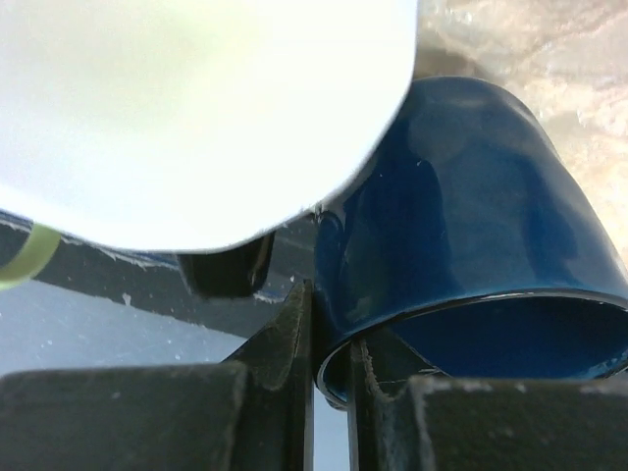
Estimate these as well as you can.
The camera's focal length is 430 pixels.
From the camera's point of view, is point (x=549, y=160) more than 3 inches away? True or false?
True
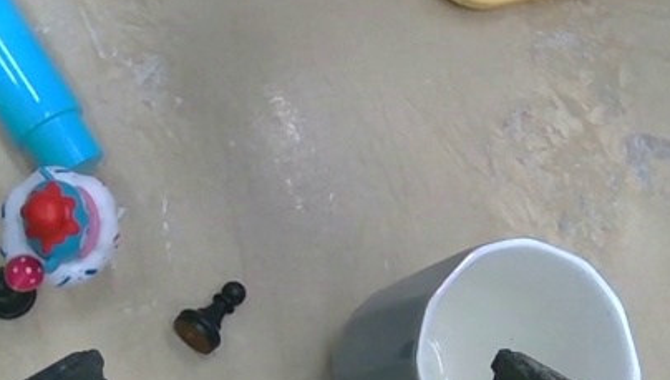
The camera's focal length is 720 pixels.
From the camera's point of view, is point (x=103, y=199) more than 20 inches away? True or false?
False
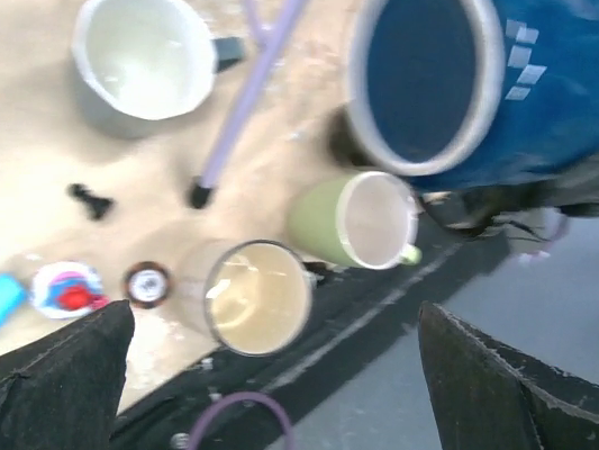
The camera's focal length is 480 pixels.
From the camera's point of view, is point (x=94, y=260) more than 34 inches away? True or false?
False
